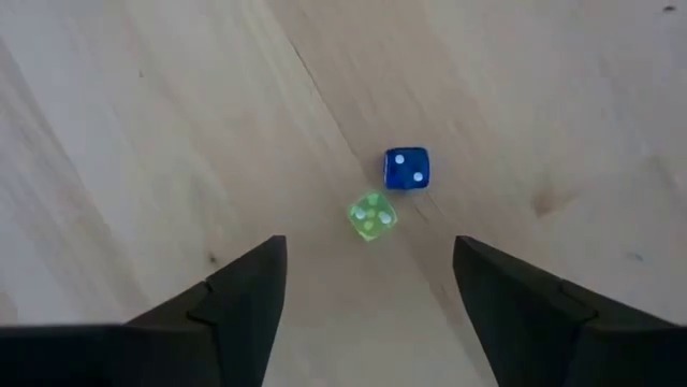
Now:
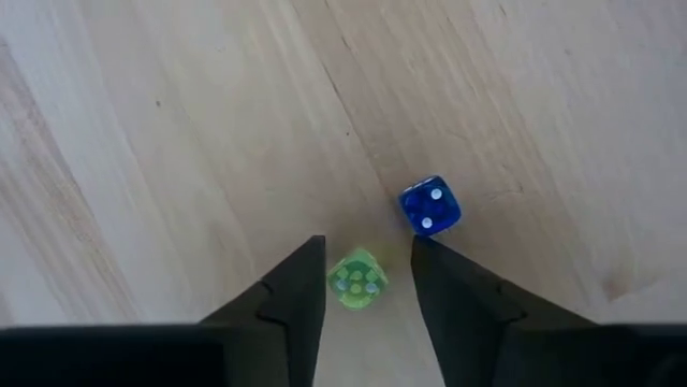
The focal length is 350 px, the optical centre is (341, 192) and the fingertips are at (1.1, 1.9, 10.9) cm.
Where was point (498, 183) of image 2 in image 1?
[442, 130]
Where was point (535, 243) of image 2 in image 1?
[476, 178]
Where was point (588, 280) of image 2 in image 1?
[523, 205]
